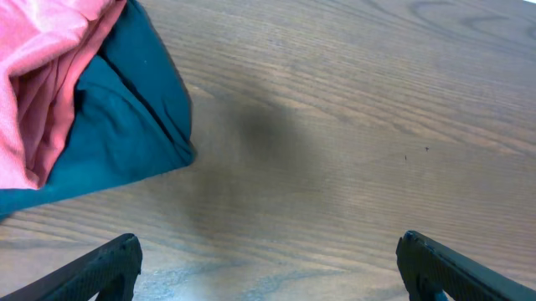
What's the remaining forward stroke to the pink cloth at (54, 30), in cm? ~17.4 centimeters
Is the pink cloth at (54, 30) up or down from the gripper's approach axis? up
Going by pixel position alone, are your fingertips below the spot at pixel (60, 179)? yes
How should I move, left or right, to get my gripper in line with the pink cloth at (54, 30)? left
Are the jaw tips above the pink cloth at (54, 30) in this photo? no
